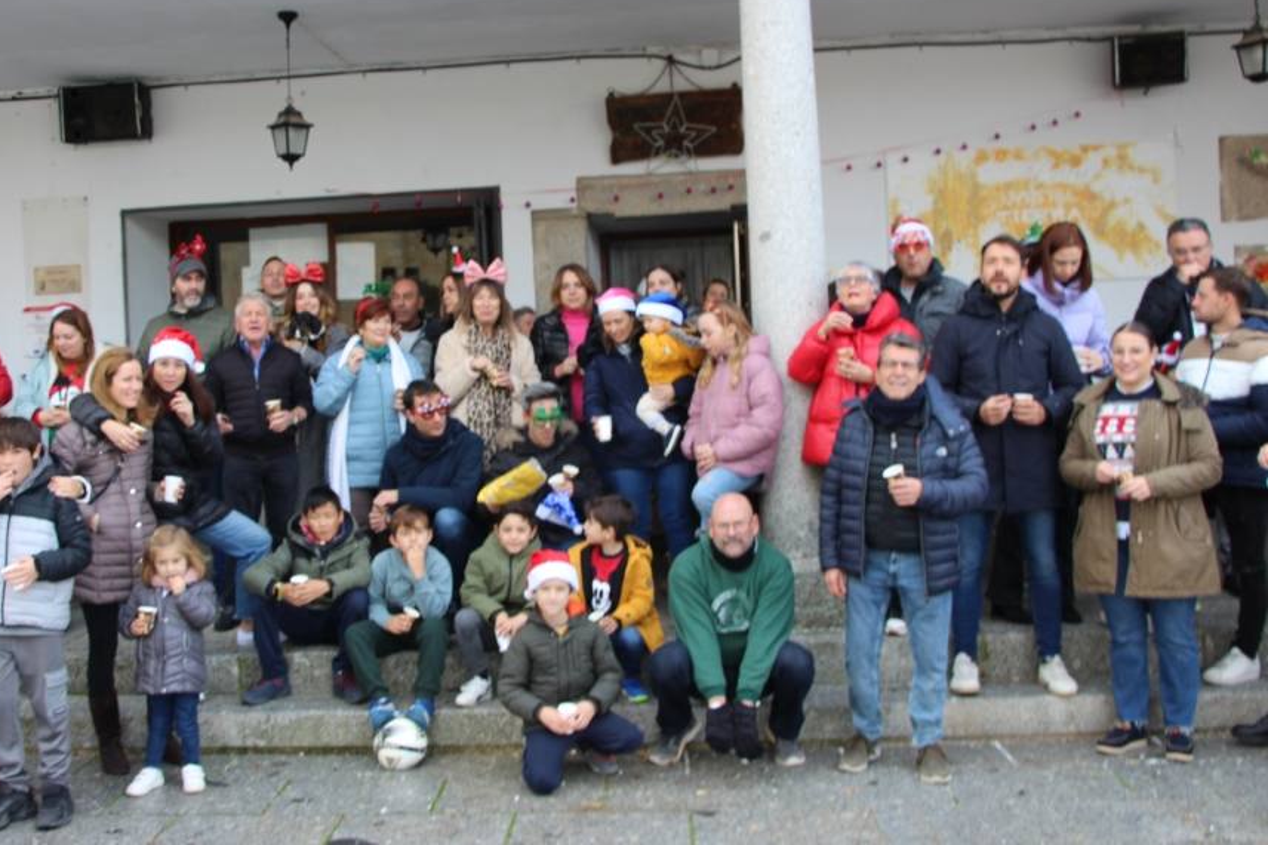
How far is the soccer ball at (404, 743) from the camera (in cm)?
517.2
